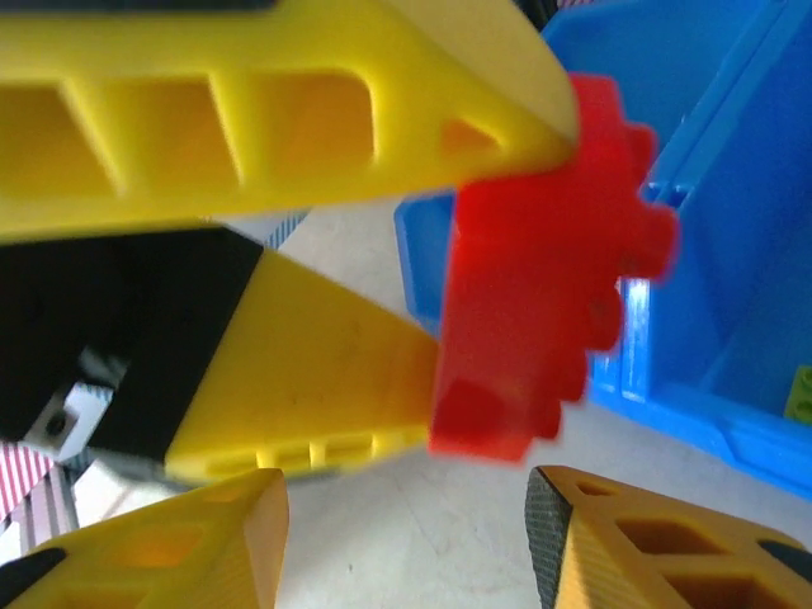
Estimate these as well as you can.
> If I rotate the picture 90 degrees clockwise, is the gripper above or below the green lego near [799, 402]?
above
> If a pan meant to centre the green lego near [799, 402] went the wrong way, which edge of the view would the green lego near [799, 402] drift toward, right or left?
right
